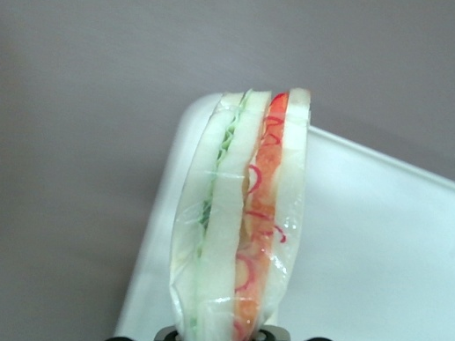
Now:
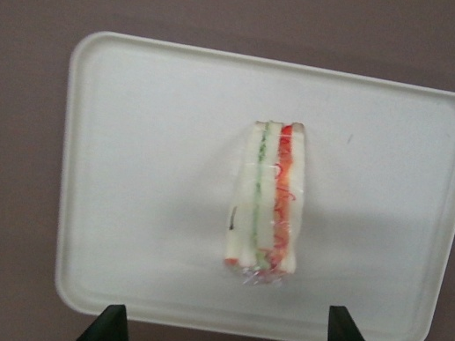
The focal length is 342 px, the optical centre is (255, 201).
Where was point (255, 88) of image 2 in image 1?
[377, 185]
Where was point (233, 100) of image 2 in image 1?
[351, 193]
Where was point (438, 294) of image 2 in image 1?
out of view
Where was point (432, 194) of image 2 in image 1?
out of view
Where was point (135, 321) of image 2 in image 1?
out of view
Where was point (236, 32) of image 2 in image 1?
[373, 123]
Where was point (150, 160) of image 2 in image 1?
hidden
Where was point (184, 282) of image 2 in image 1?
out of view
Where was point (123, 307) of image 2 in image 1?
on the gripper
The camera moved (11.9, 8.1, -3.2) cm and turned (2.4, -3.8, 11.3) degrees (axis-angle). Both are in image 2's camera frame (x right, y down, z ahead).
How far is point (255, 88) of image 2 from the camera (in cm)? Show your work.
Match in image 1: (377, 185)
Lens distortion: small
Corrected for the turn = (377, 185) rotated by (-2.4, 3.8, -11.3) degrees = (398, 173)
Parallax in x = 398 − 255 = 143 px
Pixels from centre = 398 − 255 = 143 px
Depth = (focal length × move right − pixels from centre × move ahead) ÷ parallax = (342 × 11.9 − 143 × (-3.2)) ÷ 143 = (4069.8 − (-457.6)) ÷ 143 = 4527.4 ÷ 143 = 31.7 cm
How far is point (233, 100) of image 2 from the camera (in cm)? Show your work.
Match in image 1: (351, 193)
Lens distortion: small
Corrected for the turn = (351, 193) rotated by (-2.4, 3.8, -11.3) degrees = (374, 186)
Parallax in x = 374 − 233 = 141 px
Pixels from centre = 374 − 255 = 119 px
Depth = (focal length × move right − pixels from centre × move ahead) ÷ parallax = (342 × 11.9 − 119 × (-3.2)) ÷ 141 = (4069.8 − (-380.8)) ÷ 141 = 4450.6 ÷ 141 = 31.6 cm
